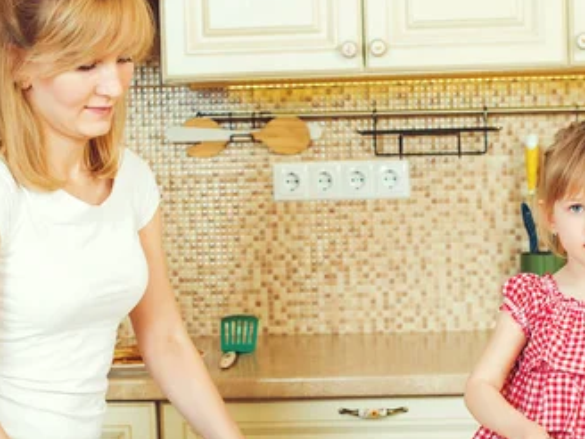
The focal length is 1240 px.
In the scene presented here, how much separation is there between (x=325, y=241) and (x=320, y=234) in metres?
0.02

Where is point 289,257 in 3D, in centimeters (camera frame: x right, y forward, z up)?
(-1, 297, -9)

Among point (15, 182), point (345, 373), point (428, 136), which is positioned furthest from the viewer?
point (428, 136)

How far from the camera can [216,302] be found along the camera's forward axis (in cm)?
299

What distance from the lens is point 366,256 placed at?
295 centimetres

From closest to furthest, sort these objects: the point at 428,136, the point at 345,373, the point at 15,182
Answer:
the point at 15,182 < the point at 345,373 < the point at 428,136

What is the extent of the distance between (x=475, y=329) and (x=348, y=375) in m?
0.62

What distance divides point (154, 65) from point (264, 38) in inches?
17.2

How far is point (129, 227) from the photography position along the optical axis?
167 centimetres

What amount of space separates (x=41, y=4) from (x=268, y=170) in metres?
1.50

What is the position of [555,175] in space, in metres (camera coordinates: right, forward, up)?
(0.37, 1.75, 0.06)

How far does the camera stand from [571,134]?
177 cm

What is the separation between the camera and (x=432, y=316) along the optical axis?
9.64 ft

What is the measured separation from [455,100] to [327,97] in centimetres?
31

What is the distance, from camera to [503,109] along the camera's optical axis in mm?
2895

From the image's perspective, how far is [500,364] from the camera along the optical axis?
1776 millimetres

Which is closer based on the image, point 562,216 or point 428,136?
point 562,216

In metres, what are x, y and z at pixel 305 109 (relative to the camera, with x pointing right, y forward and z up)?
(0.03, 2.96, 0.26)

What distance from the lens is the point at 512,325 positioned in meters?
1.78

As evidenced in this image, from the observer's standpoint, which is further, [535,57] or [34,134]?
[535,57]

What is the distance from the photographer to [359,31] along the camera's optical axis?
2.61 m

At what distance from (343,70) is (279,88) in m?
0.34

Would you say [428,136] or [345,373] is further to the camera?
[428,136]
